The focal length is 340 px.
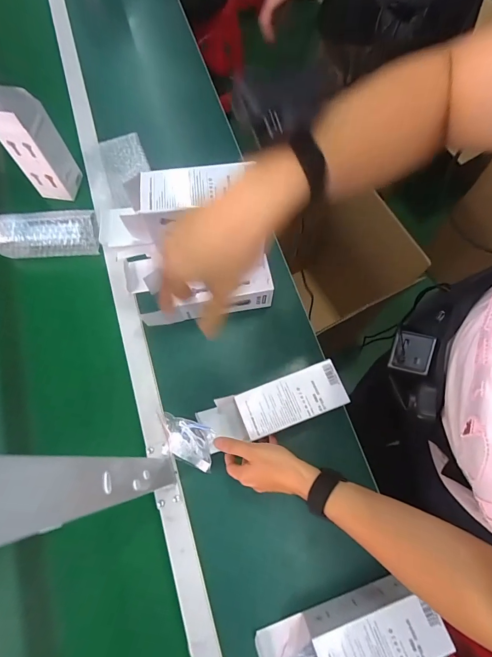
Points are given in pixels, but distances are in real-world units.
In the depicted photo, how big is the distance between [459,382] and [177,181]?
0.419 metres

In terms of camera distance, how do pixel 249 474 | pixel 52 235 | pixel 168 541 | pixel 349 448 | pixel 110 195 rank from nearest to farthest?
pixel 249 474 → pixel 168 541 → pixel 349 448 → pixel 52 235 → pixel 110 195

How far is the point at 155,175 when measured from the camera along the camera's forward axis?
47.1 centimetres

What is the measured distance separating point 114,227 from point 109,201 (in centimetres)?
21.8

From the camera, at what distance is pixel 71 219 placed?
24.82 inches

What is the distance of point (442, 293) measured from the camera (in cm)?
47.6

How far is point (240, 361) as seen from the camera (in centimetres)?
63.1

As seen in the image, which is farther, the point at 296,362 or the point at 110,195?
the point at 110,195

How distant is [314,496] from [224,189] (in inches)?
16.14

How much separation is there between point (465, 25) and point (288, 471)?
0.994 meters

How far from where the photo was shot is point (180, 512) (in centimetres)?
51.8

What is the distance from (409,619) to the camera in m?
0.411

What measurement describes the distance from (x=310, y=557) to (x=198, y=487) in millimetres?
199

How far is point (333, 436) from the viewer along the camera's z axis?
57.7cm

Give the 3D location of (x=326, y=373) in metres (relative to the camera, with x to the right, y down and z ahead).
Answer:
(0.124, 0.072, 0.527)

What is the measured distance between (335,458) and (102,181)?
709mm

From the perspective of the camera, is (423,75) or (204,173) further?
(204,173)

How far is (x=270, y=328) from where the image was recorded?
640 mm

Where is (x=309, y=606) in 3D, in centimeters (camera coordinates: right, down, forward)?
(9.2, 40.7, 47.4)

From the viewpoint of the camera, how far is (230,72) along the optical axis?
1747mm

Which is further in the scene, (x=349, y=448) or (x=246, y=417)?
(x=349, y=448)

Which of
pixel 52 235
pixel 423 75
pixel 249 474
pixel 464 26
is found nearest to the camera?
pixel 423 75

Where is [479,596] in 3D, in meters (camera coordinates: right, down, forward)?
(0.201, 0.232, 0.285)
